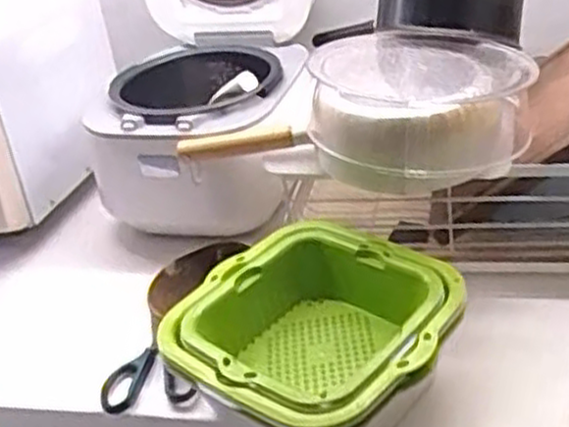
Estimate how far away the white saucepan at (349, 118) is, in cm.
85.4
